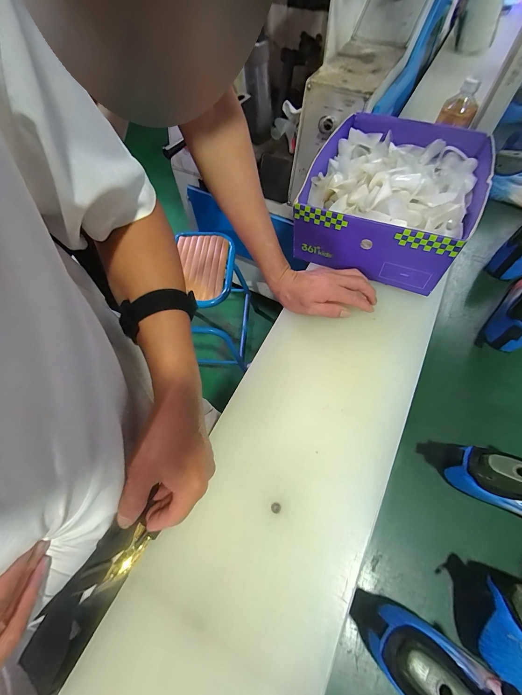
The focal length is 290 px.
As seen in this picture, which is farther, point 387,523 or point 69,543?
point 387,523

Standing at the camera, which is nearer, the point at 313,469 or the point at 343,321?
the point at 313,469

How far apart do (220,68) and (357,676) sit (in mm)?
856

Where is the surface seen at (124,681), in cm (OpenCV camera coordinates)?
(-14.1, 34.6, 30.2)

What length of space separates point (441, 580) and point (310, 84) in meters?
0.999

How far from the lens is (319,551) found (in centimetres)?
34.0

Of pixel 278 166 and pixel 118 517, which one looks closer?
pixel 118 517

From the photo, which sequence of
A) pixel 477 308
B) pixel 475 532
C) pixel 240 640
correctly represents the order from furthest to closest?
1. pixel 477 308
2. pixel 475 532
3. pixel 240 640

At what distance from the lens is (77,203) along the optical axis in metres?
0.191

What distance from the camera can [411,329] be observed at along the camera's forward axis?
1.512 feet

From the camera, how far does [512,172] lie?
61.0 cm

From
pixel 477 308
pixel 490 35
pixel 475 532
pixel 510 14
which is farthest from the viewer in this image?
pixel 510 14

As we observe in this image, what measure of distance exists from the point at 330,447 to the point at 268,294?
101.4 centimetres

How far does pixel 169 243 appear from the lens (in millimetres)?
299

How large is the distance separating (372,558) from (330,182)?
597 millimetres

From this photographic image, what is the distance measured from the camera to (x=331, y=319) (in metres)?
0.486

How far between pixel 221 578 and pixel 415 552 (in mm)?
251

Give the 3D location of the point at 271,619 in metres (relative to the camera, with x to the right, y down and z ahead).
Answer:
(0.011, 0.296, 0.317)

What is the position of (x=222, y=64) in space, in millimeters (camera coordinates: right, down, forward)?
(-61, -456, 469)

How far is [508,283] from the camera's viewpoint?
1.850 ft

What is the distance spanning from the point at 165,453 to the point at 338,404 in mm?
264

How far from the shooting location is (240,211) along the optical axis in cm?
45.3

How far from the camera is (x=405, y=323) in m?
0.469
